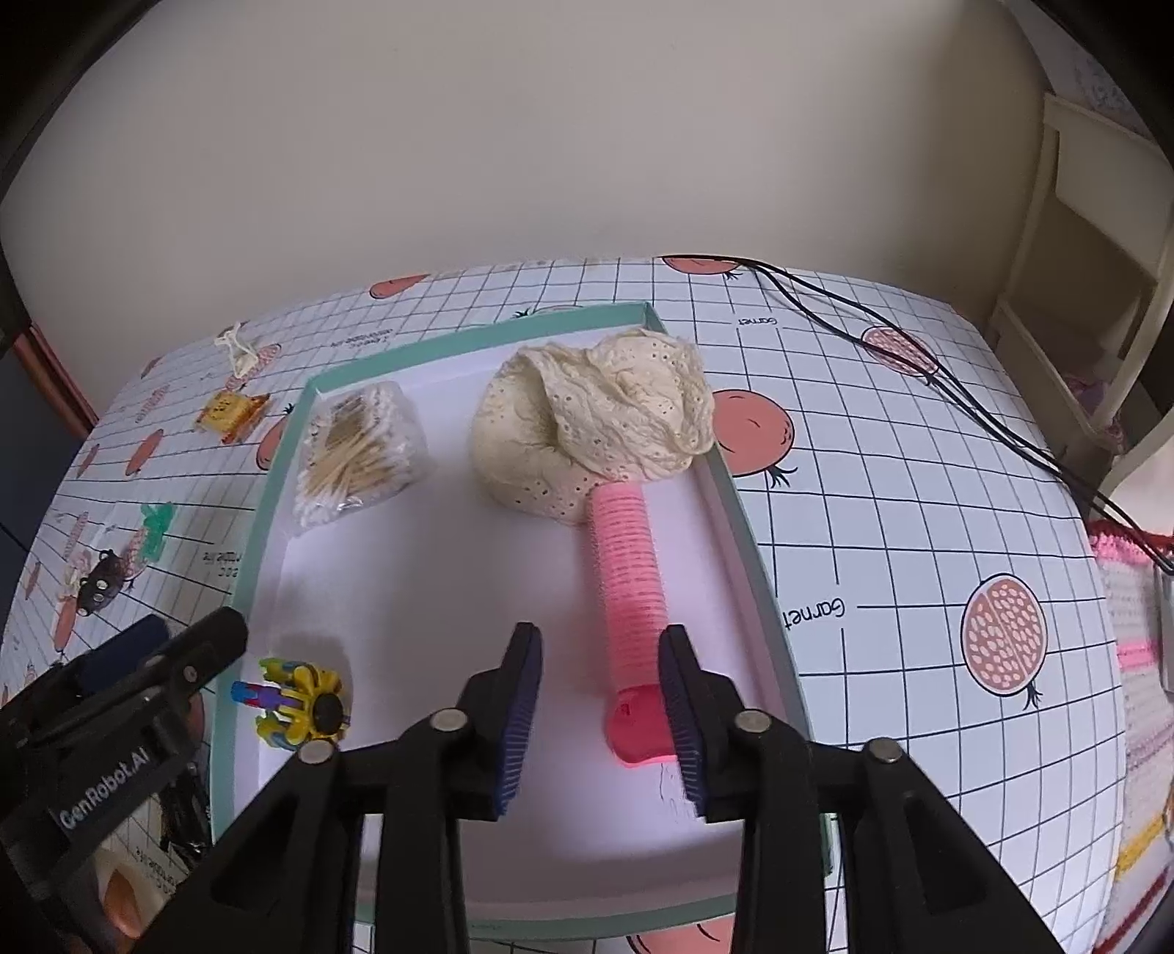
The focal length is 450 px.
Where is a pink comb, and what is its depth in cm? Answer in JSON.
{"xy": [637, 733], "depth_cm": 12.8}
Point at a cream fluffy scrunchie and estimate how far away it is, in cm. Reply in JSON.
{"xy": [564, 422], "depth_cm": 17.9}
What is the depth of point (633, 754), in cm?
12.6
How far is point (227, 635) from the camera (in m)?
0.115
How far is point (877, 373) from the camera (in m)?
0.250
